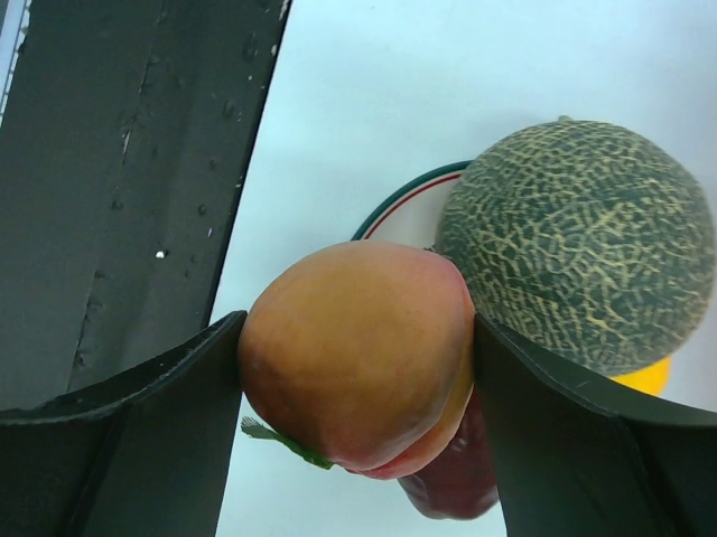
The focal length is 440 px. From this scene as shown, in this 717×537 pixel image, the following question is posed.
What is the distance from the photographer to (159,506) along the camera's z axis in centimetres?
8.2

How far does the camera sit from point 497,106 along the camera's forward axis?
0.263 m

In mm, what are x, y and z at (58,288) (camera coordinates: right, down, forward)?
(-156, 9, 222)

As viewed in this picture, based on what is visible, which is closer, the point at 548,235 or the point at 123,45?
the point at 548,235

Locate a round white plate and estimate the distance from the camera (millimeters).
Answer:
(413,218), 249 millimeters

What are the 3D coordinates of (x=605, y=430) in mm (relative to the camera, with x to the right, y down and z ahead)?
(36, 24, 65)

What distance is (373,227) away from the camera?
23.9 cm

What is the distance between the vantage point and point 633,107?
28.1 cm

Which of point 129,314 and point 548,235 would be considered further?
point 129,314

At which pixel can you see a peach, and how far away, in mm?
(356,370), 96 mm

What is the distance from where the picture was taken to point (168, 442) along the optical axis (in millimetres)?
86

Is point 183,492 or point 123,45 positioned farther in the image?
point 123,45

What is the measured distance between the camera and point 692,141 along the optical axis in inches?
11.43

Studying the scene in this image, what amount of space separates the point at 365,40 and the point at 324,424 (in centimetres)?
22.2

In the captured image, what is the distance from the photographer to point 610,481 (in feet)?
0.212

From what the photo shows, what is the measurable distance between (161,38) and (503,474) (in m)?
0.250

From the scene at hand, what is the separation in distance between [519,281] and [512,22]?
18.5 cm

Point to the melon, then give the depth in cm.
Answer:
[577,241], 15.0 cm

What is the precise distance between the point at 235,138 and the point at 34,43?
104mm

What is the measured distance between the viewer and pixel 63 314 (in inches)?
8.80
